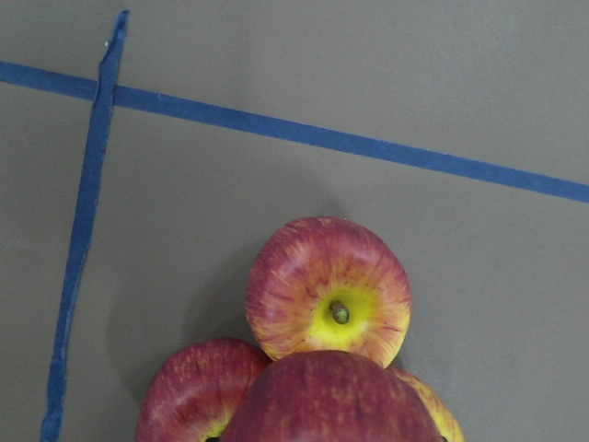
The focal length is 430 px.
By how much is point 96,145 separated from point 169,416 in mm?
126

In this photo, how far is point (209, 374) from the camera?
0.170 m

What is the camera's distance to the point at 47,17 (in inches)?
7.72

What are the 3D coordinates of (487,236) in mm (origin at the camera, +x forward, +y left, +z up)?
(230, -104, -7)

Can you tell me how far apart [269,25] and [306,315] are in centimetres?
14.0

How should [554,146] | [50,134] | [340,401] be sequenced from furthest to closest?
1. [554,146]
2. [50,134]
3. [340,401]

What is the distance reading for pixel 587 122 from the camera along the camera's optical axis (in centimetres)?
23.2

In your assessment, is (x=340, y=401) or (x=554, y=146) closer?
(x=340, y=401)

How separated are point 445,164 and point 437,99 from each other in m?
0.033

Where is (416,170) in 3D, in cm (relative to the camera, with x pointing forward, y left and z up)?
(22.3, -6.4, 2.7)

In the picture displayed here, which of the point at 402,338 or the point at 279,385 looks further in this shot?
the point at 402,338

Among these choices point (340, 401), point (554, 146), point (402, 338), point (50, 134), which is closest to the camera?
point (340, 401)

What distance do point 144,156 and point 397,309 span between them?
136mm

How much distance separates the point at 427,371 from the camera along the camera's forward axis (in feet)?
0.762

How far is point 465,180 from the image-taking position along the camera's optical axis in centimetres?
22.6

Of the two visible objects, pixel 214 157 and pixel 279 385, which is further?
pixel 214 157

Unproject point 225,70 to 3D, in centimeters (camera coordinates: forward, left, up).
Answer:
(20.7, 3.3, 7.4)

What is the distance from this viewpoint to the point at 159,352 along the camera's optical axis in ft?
0.698

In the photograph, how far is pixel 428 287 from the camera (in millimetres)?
228

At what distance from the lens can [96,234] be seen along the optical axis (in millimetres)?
206

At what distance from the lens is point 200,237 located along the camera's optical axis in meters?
0.211

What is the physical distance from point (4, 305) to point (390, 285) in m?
0.180

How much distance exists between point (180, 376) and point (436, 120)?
0.173m
